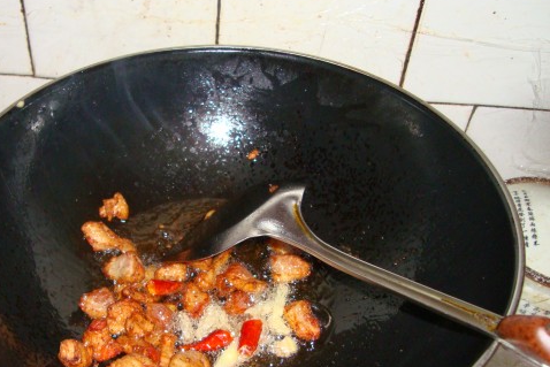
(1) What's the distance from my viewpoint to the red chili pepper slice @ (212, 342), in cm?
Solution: I'd say 52.9 cm.
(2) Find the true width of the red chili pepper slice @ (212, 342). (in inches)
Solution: Around 0.4 in, I'd say.
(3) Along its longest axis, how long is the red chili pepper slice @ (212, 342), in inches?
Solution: Estimated 1.2 in.
